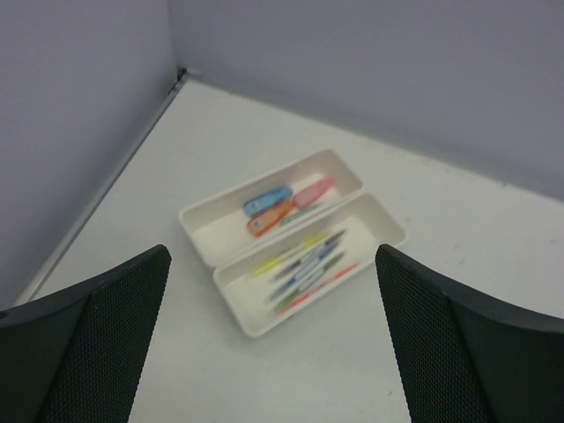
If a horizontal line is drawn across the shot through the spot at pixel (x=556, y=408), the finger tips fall above it.
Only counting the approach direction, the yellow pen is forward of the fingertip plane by 24.5 centimeters.
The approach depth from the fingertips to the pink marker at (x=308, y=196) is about 31.3 centimeters.
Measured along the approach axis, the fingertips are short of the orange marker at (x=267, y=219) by 26.1 centimeters.
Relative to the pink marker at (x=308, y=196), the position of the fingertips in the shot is lower.
